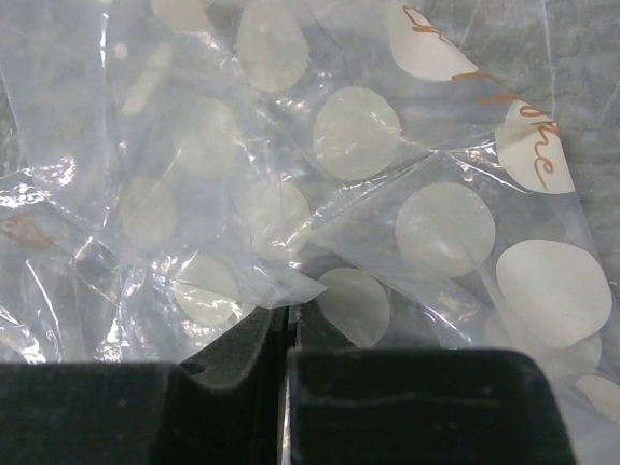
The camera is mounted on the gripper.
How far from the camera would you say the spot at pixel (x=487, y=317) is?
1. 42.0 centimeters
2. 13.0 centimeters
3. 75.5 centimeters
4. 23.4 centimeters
2.
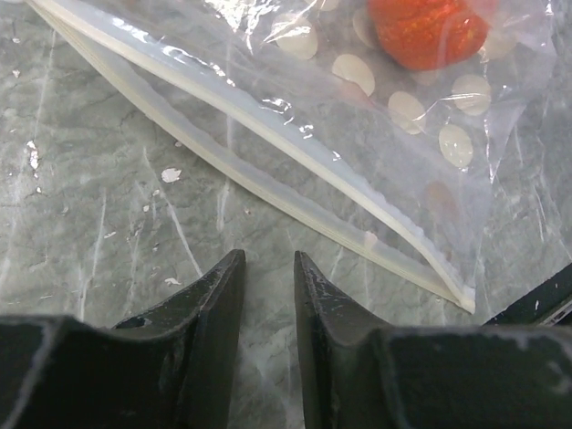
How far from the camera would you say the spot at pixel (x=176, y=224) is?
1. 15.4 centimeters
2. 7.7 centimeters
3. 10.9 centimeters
1.
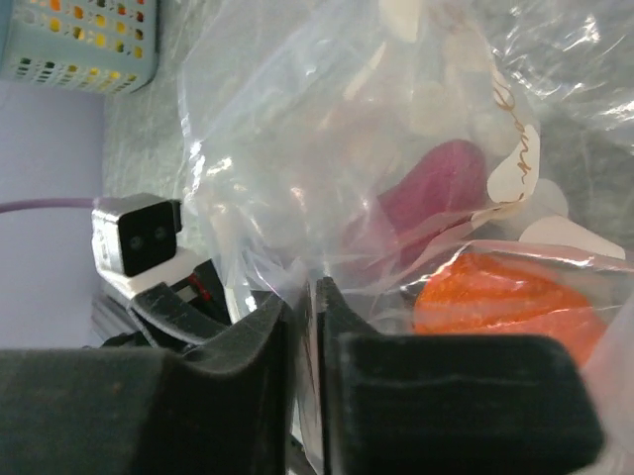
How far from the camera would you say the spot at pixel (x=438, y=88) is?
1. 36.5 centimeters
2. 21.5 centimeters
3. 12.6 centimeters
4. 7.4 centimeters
2.
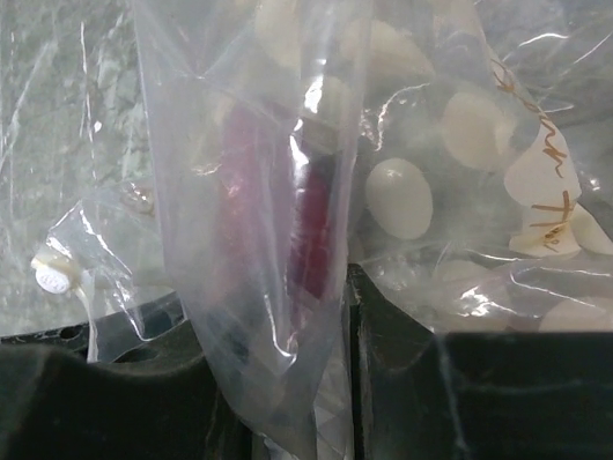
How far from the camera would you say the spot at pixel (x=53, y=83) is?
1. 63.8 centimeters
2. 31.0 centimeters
2.
